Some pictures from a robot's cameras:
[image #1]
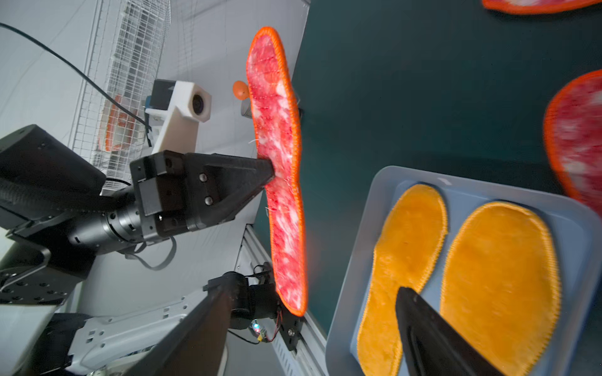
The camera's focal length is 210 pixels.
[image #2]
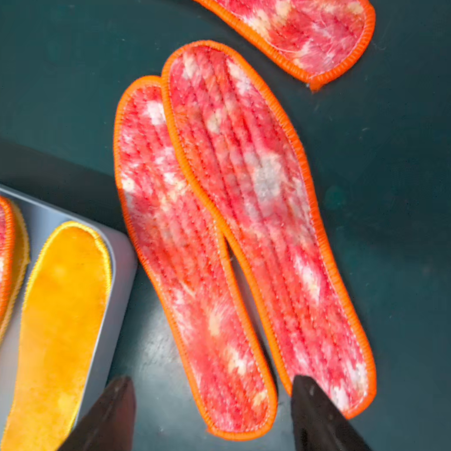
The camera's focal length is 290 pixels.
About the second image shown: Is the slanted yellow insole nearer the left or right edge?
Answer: left
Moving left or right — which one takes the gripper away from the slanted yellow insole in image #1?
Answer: left
